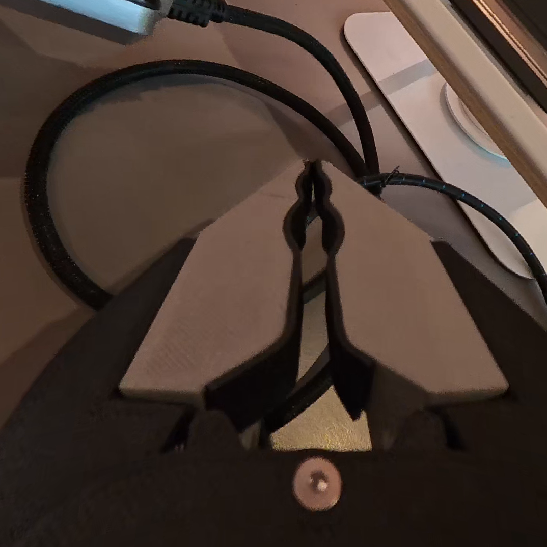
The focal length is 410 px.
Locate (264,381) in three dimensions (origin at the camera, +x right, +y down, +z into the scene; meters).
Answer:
(-0.001, 0.017, 0.074)

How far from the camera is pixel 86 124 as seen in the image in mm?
191

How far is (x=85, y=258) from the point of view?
173 millimetres

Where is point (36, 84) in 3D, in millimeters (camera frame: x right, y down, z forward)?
(-109, -90, 190)

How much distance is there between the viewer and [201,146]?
0.669 ft

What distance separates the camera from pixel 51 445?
66 mm

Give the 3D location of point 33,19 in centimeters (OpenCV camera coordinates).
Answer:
(-12.1, -13.0, 20.1)

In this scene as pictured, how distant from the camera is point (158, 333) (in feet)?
0.258

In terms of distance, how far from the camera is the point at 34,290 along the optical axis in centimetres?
16.4

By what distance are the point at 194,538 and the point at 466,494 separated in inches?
1.25

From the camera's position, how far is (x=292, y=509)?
5.3 cm

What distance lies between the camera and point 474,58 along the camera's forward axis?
0.143 metres

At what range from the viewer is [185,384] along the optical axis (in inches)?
2.79
